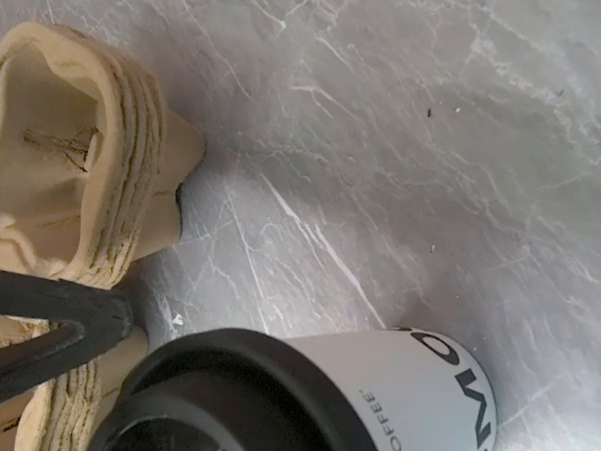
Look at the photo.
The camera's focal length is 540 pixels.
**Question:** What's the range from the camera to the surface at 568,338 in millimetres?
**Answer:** 178 mm

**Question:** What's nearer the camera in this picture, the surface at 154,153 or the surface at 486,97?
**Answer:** the surface at 486,97

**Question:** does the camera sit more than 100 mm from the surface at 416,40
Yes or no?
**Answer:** yes

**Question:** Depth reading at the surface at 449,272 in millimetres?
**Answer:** 208 mm

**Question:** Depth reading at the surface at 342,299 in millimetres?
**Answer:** 240 mm

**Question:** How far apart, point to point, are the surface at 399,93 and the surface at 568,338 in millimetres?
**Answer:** 114 mm

